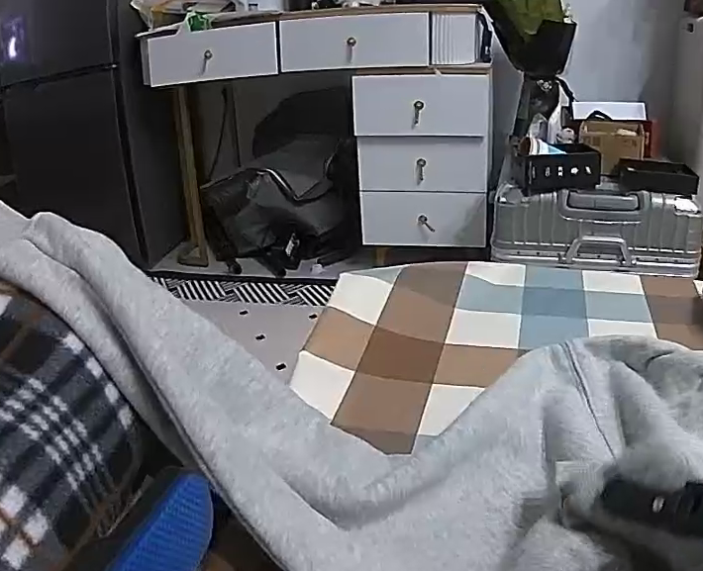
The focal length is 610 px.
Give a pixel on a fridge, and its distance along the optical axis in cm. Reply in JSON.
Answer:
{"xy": [93, 23], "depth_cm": 147.9}

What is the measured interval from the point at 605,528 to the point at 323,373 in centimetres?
24.8

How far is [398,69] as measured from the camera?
54.33 inches

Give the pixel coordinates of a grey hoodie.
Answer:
(568, 448)

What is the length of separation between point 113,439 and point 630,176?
3.821 feet

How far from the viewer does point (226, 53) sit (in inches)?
55.93

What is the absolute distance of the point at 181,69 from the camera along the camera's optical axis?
1.461 meters

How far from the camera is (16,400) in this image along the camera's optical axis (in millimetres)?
212

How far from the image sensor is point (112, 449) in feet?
0.782

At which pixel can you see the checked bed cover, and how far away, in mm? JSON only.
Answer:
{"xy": [430, 339], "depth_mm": 496}

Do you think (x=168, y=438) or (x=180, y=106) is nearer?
(x=168, y=438)

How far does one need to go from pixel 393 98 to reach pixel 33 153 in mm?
1157

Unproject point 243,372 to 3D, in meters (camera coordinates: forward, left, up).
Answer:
(0.333, 0.061, -0.047)

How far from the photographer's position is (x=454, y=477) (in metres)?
0.323

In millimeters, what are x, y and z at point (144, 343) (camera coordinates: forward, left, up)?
(251, 90, -24)

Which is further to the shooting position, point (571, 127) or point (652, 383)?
point (571, 127)

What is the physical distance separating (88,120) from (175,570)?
69.38 inches

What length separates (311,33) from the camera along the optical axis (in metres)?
1.371

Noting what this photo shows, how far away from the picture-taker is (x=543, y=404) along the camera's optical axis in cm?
37.8

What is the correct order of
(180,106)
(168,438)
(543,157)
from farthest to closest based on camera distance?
1. (180,106)
2. (543,157)
3. (168,438)
